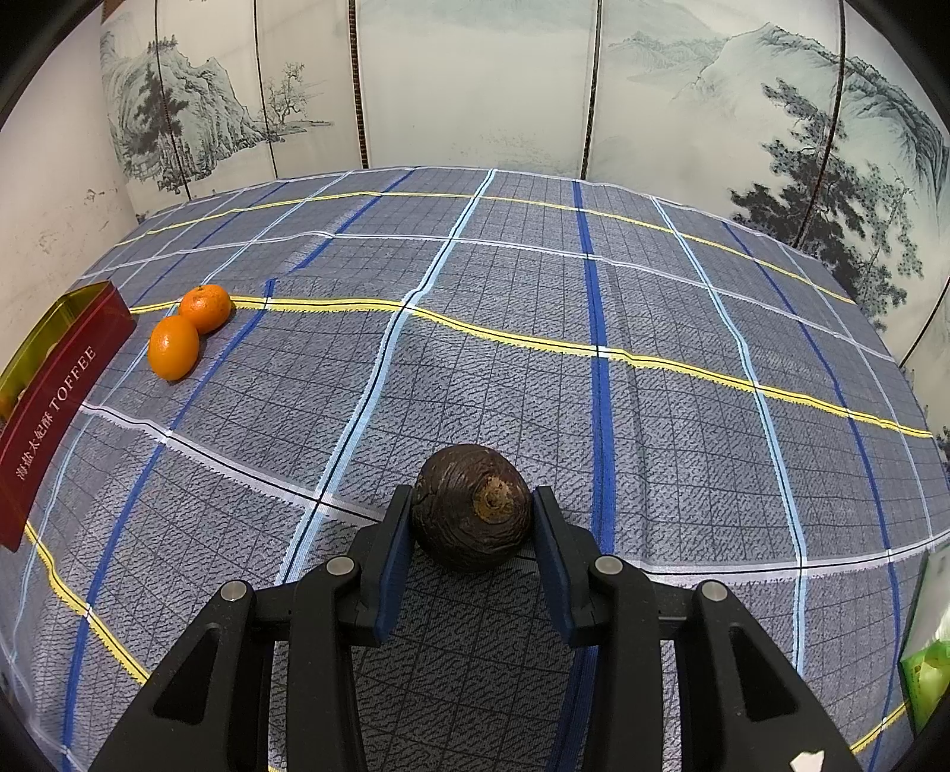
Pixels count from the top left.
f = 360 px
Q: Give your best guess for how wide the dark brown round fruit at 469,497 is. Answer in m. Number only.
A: 0.03
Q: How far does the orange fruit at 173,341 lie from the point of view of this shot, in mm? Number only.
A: 152
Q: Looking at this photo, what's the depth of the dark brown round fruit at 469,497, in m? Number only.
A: 0.10
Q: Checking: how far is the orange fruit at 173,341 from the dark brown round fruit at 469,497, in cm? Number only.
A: 19
